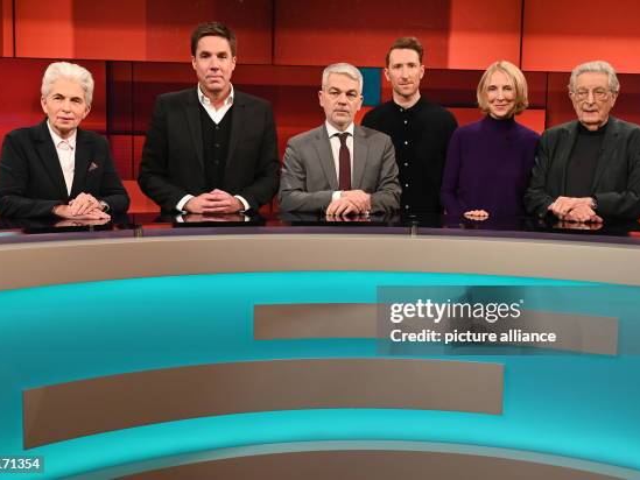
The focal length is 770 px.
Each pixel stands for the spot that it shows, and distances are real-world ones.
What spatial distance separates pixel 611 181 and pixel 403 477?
124 cm

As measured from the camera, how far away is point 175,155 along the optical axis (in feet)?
9.54

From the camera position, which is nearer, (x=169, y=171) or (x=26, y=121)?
(x=169, y=171)

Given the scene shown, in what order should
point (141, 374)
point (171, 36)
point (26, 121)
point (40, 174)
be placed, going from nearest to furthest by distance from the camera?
point (141, 374) < point (40, 174) < point (26, 121) < point (171, 36)

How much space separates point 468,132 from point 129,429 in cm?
173

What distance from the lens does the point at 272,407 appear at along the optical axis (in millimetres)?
1942

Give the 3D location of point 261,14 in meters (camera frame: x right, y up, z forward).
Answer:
(-0.41, 1.59, 5.45)

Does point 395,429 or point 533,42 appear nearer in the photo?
point 395,429

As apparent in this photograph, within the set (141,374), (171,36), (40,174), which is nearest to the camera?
(141,374)

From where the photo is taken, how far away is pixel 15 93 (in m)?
4.23

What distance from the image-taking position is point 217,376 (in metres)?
1.88

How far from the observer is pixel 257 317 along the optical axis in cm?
189

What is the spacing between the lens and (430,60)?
5535 mm

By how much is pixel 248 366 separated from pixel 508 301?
64cm

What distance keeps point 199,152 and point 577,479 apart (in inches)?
67.7

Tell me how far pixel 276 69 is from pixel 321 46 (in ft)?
3.90

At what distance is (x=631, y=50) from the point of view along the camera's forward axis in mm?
5612

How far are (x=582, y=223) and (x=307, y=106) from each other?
249 centimetres

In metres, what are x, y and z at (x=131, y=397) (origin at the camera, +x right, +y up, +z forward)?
(-0.45, -0.37, 1.83)

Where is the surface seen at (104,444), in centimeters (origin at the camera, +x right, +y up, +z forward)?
(-51, -49, 184)

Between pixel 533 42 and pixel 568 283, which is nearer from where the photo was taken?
pixel 568 283

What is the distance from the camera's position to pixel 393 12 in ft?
17.9

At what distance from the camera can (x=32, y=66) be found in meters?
4.22
